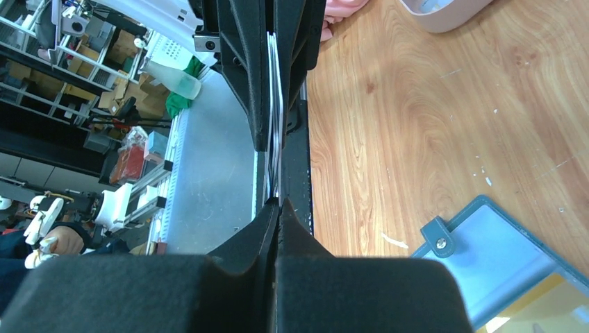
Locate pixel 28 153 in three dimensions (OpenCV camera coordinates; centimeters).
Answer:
(-302.1, -12.7, 339.0)

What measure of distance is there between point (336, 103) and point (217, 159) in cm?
32.4

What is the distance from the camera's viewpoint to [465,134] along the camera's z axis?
29.8 centimetres

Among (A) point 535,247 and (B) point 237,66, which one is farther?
(A) point 535,247

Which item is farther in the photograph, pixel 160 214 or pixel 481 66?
pixel 160 214

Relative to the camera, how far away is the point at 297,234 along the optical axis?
96 millimetres

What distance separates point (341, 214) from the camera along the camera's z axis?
0.375 metres

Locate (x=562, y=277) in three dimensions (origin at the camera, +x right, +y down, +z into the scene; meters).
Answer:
(0.187, 0.078, 0.205)

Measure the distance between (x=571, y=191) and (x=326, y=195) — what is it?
246mm

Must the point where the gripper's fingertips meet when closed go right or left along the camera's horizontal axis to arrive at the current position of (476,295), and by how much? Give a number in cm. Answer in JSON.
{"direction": "right", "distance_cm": 15.6}

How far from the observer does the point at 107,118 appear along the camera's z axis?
3565 millimetres

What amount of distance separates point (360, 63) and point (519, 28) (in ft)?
0.633

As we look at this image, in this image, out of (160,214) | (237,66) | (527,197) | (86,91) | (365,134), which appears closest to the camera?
(237,66)

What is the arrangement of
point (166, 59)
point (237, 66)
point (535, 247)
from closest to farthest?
point (237, 66) → point (535, 247) → point (166, 59)

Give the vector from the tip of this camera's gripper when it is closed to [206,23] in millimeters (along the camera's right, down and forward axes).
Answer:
(-46, -106, 32)

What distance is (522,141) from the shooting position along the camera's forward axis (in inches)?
10.26

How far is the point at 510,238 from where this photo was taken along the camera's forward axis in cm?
23.7

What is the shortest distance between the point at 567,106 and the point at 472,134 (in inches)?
2.81

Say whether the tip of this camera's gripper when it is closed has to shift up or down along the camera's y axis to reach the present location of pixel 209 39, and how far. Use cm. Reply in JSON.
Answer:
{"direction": "up", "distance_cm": 9.7}

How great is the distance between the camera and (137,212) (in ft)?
2.809

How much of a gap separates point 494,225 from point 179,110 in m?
0.918

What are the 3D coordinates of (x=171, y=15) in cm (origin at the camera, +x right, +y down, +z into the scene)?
(-16.3, -20.3, 40.3)

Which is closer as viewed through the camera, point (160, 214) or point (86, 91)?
point (160, 214)

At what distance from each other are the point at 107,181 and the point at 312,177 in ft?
13.018

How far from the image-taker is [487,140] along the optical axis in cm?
28.2

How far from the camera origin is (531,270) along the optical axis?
0.222 m

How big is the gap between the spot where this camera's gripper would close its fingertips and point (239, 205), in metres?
0.402
